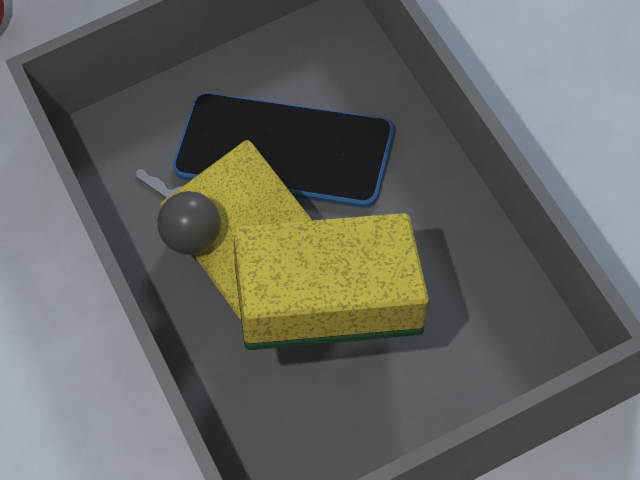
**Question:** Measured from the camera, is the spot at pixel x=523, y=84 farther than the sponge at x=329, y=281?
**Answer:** yep

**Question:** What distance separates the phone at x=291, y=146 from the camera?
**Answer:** 939 millimetres

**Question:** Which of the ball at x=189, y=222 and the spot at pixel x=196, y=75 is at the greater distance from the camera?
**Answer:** the spot at pixel x=196, y=75

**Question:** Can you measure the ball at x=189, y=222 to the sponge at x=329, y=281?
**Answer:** 102 millimetres

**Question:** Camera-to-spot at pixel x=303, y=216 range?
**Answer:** 864 millimetres

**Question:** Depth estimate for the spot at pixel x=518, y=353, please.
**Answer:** 859 millimetres

